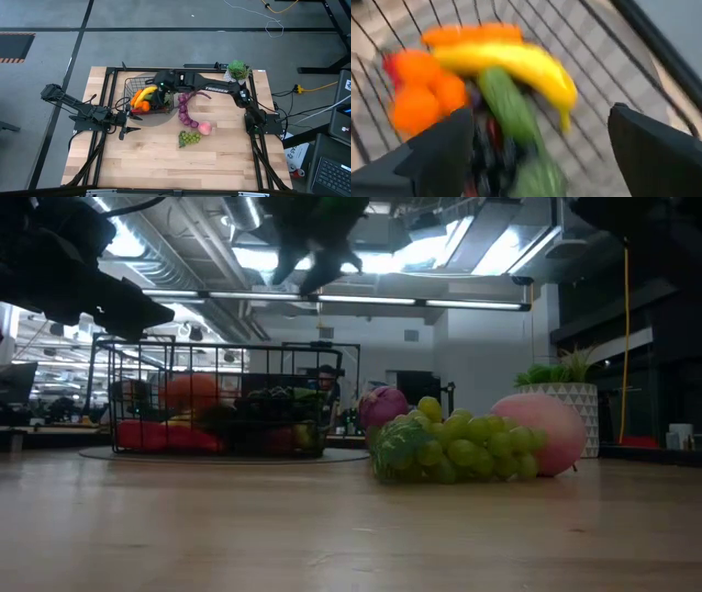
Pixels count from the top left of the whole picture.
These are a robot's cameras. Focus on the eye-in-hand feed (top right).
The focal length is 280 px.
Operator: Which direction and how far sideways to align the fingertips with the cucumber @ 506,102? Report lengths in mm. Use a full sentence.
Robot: The off-center distance of the cucumber @ 506,102 from the gripper centerline is 24 mm left.
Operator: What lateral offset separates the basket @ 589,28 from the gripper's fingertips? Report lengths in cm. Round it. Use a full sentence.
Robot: The side offset from the fingertips to the basket @ 589,28 works out to 9 cm right.
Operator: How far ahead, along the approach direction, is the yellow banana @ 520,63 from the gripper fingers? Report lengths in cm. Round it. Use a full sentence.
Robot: To be level with the yellow banana @ 520,63, the gripper must still advance 18 cm.
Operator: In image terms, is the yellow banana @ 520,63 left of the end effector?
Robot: yes
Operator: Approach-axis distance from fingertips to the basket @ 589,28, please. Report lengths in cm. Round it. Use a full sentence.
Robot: Along where the gripper points, the separation between its tips and the basket @ 589,28 is 30 cm.
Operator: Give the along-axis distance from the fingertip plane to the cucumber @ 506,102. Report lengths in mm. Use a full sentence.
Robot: For the fingertips to be even with the cucumber @ 506,102, the arm must advance 147 mm.
